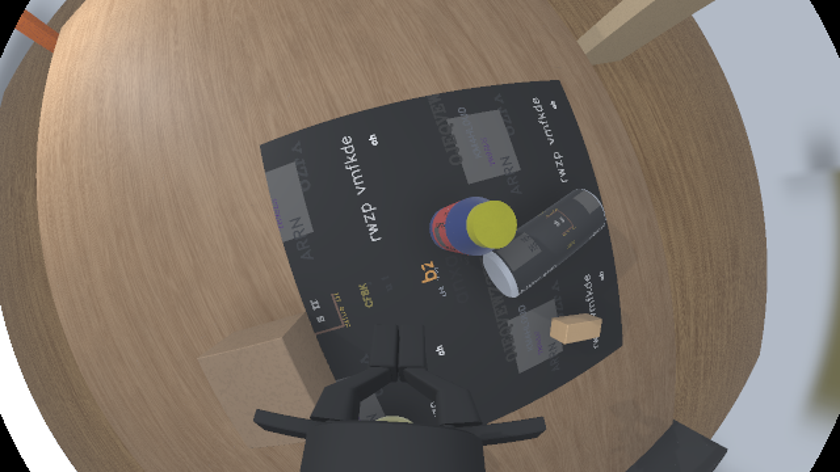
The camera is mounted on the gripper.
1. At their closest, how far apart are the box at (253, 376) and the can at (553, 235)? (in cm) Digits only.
17.8
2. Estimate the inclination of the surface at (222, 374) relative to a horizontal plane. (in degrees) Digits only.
0
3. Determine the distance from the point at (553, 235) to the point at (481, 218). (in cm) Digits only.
10.9
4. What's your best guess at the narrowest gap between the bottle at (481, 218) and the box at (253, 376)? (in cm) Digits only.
14.3
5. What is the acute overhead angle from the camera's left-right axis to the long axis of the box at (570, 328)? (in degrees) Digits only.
2
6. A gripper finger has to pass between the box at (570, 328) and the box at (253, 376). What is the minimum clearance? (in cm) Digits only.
24.1
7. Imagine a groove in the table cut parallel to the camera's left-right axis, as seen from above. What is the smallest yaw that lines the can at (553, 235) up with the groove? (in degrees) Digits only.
30
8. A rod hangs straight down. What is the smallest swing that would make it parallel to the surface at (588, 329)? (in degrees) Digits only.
89
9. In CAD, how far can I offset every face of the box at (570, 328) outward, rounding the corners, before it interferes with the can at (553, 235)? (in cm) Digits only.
6.6
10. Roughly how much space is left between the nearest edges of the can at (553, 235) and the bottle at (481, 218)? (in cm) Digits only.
1.2
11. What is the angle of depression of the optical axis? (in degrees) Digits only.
81
